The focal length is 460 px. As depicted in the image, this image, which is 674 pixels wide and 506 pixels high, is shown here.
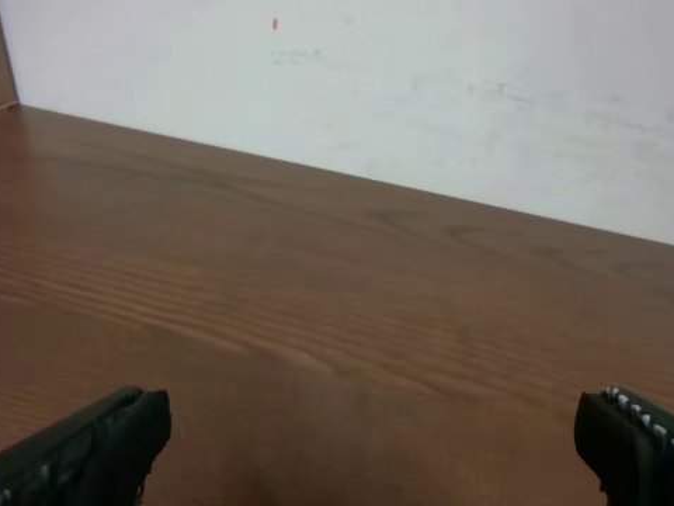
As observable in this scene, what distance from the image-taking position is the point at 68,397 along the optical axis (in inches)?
11.06

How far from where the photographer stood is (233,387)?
300 mm

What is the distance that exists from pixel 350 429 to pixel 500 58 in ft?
1.472

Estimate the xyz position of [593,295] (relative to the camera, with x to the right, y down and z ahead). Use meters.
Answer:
(0.264, 0.044, 0.448)

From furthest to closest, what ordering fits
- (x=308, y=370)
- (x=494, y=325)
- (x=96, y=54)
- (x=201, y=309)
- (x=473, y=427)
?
1. (x=96, y=54)
2. (x=494, y=325)
3. (x=201, y=309)
4. (x=308, y=370)
5. (x=473, y=427)

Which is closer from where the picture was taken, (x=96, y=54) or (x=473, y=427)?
(x=473, y=427)

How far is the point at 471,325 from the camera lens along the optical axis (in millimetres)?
384

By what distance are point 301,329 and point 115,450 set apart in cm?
27.6

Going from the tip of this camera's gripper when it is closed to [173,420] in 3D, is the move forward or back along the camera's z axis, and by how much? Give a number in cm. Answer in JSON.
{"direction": "forward", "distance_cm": 18.0}

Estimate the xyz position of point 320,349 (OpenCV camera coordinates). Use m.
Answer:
(-0.011, 0.071, 0.338)

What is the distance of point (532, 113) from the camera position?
21.14 inches

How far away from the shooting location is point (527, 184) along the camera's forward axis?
0.579 metres

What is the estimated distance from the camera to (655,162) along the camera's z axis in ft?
1.755

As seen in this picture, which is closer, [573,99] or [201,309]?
[201,309]

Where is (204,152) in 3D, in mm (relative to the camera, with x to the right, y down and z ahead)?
(-172, -131, 611)

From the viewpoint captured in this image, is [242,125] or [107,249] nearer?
[107,249]

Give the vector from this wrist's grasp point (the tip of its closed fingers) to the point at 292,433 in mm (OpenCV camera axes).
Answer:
(-33, 75, 182)

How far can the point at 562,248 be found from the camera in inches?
20.72

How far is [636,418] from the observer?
0.074 meters

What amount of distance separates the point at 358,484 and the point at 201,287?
203 mm

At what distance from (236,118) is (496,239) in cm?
36.6

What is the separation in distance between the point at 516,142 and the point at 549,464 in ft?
1.318

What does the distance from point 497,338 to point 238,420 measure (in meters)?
0.218

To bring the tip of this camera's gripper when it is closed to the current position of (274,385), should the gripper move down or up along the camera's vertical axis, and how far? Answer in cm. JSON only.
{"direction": "down", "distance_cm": 5.4}

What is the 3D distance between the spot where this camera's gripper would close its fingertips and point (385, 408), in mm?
218

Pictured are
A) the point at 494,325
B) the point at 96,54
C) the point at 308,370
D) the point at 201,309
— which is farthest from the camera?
the point at 96,54

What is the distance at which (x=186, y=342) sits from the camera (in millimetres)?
328
